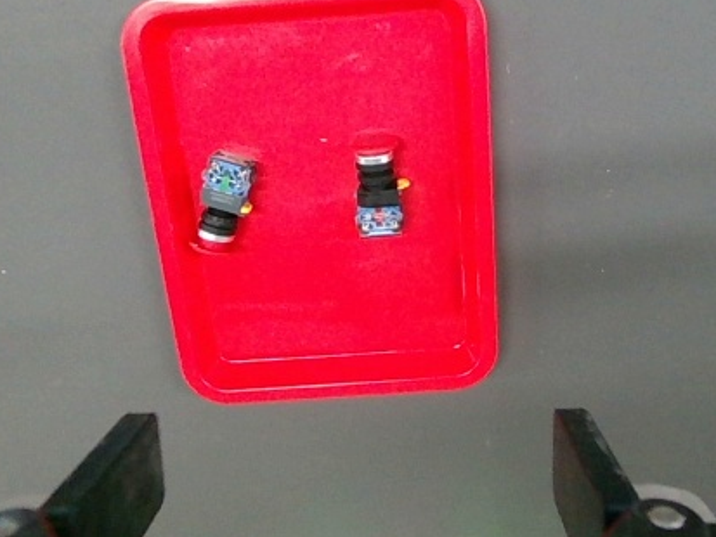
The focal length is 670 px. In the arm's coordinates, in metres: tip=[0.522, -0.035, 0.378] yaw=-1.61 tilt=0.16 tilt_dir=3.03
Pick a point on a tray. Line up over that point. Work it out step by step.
Tray: pixel (311, 73)
Spot straight below the gripper: (393, 167)
Gap right in the picture ≈ -0.063 m
Gap up in the picture ≈ 0.070 m
Picture right, in the arm's axes = (cos(yaw), sin(yaw)) = (cos(-1.61), sin(-1.61)) = (-0.039, -0.999)
Picture up, in the arm's axes = (-sin(yaw), cos(yaw)) = (0.999, -0.039)
Move = gap right × picture right + gap up × picture up = -0.063 × (-0.039, -0.999) + 0.070 × (0.999, -0.039) = (0.072, 0.060) m
New position = tip + move = (0.522, -0.035) + (0.072, 0.060) = (0.594, 0.025) m
Length of the move = √(0.072² + 0.060²) = 0.094 m
Lined up to begin with (within 0.02 m)? 0.094 ≥ 0.02, so no
